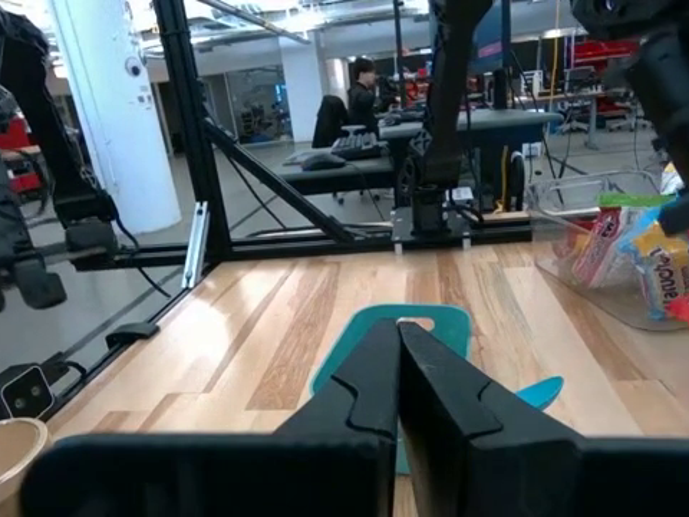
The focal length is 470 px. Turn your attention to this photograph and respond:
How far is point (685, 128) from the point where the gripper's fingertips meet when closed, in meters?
0.331

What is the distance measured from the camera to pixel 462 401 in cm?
6.6

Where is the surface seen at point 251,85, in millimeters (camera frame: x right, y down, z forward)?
(-933, -1748, 4752)

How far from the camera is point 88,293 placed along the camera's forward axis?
3.177m

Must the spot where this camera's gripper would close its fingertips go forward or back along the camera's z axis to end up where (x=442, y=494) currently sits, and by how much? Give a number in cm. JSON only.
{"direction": "back", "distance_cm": 4.1}

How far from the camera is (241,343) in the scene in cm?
52.6

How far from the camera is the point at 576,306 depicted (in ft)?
1.677

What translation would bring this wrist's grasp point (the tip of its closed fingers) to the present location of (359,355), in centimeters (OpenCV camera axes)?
(-1.0, -0.2, -2.5)

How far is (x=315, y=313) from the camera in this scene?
1.892 feet

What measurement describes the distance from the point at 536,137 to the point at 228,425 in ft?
3.675

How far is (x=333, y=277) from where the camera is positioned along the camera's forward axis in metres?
0.681

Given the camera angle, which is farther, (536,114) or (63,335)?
(63,335)

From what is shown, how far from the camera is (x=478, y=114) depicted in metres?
1.430

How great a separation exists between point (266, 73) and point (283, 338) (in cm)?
469.6

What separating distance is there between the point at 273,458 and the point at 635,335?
500 millimetres

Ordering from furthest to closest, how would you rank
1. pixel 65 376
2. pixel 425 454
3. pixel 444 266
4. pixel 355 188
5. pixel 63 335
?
pixel 63 335
pixel 355 188
pixel 444 266
pixel 65 376
pixel 425 454

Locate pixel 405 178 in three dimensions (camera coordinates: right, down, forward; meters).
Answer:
(0.096, -0.125, 0.736)

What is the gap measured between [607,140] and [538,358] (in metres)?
4.907

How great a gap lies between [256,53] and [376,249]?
4496mm

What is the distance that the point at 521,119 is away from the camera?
120.6cm

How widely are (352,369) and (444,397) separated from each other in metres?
0.016

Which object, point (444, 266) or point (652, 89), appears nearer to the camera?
point (652, 89)

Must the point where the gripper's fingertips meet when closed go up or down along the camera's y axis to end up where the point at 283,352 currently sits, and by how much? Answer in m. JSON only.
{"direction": "down", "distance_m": 0.080}

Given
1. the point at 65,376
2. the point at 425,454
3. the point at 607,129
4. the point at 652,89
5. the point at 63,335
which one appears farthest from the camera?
the point at 607,129

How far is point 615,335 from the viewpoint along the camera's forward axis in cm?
44.5

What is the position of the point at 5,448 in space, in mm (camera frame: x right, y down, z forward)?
(-212, 119, 294)
